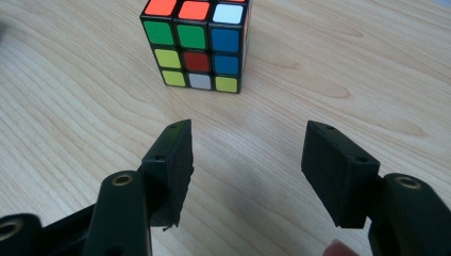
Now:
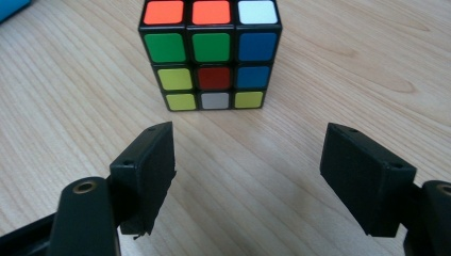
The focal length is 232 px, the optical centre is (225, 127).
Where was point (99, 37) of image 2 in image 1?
[62, 75]
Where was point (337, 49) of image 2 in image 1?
[281, 63]
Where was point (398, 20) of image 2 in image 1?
[336, 28]
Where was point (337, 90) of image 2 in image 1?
[281, 102]
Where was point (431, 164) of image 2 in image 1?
hidden
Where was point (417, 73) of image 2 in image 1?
[351, 78]
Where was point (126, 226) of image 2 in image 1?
on the gripper
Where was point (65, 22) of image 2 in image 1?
[28, 63]
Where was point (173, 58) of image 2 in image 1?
moved
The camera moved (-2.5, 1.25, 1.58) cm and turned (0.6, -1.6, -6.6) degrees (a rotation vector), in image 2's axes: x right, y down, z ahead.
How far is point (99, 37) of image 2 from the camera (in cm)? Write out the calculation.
Match in image 1: (62, 75)
Lens distortion: small
Without the rotation = (62, 75) rotated by (-0.6, 1.6, 6.6) degrees = (79, 61)
Shift in y = 61 - 37 = 24 px
Pixels from centre = 61 - 127 = -66 px
Depth = (focal length * move down - pixels from centre * move ahead) / shift = (232 * 1.25 - (-66) * 1.58) / 24 = (290 - (-104.28)) / 24 = 394.28 / 24 = 16.4 cm
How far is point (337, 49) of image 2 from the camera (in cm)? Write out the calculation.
Match in image 1: (281, 63)
Lens distortion: small
Without the rotation = (281, 63) rotated by (-0.6, 1.6, 6.6) degrees = (295, 72)
Shift in x = 295 - 337 = -42 px
Pixels from centre = 295 - 225 = 70 px
Depth = (focal length * move right - pixels from centre * move ahead) / shift = (232 * (-2.5) - 70 * 1.58) / (-42) = (-580 - 110.6) / (-42) = -690.6 / (-42) = 16.4 cm
